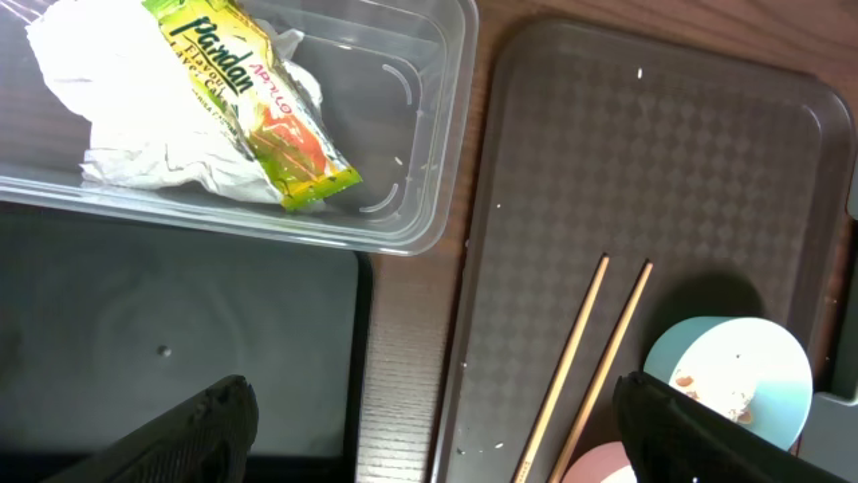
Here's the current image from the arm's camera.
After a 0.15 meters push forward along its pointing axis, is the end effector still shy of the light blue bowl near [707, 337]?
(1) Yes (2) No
1

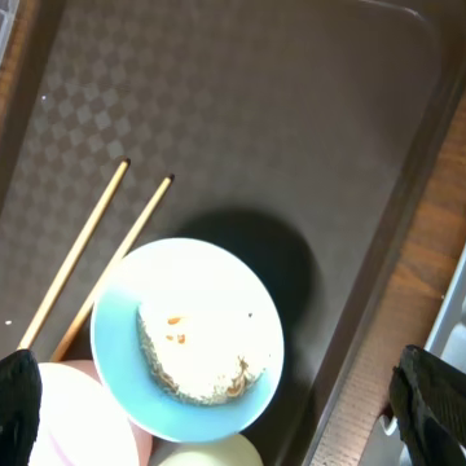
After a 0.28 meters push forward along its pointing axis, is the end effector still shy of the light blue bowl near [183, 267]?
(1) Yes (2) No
2

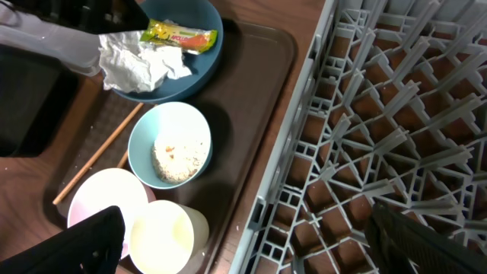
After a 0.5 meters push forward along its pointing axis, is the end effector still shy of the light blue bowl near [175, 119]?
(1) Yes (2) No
2

